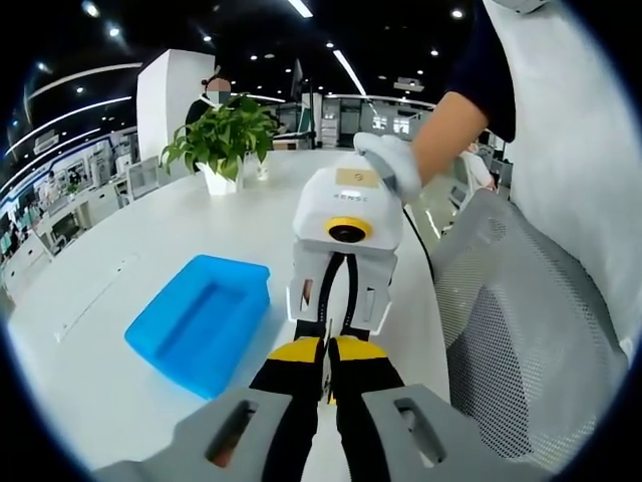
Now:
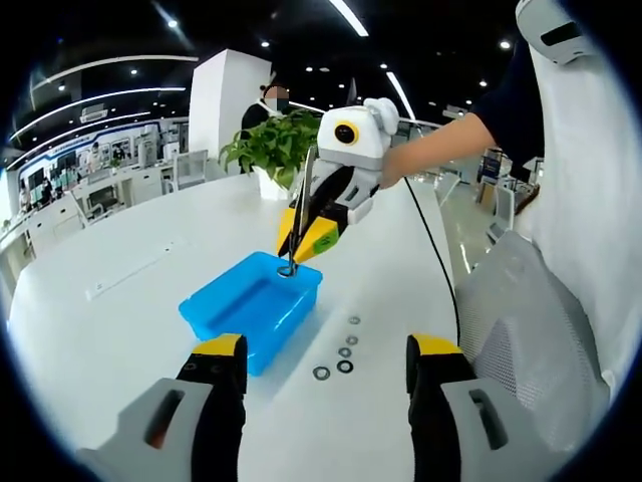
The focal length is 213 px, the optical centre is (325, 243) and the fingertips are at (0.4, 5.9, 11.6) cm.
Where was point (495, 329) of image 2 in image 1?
[480, 298]
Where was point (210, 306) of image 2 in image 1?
[158, 326]
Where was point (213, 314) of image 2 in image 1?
[163, 334]
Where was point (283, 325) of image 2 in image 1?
[238, 331]
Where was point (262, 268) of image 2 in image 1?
[207, 272]
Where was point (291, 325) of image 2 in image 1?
[247, 329]
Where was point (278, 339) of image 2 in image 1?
[236, 347]
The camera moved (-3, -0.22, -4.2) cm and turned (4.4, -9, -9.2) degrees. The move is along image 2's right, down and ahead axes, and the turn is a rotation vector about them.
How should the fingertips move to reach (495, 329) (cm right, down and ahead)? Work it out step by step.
Same point in image 1: (480, 298)
Lens distortion: too large to triangulate
Depth by eye: about 21.2 cm
Right of the camera: about 24.3 cm
Down from the camera: about 12.4 cm
Offset = (right, down, depth) - fingertips = (24.3, 12.4, 21.2) - (0.4, 5.9, 11.6) = (23.9, 6.5, 9.6) cm
If I closed now, would that point be between the fingertips? no
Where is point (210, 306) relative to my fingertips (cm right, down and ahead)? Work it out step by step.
Same point in image 1: (158, 326)
Lens distortion: too large to triangulate
Depth by eye: about 24.8 cm
Right of the camera: about -15.5 cm
Down from the camera: about 8.6 cm
Offset = (right, down, depth) - fingertips = (-15.5, 8.6, 24.8) - (0.4, 5.9, 11.6) = (-15.9, 2.7, 13.2) cm
If I closed now, would that point be between the fingertips? no
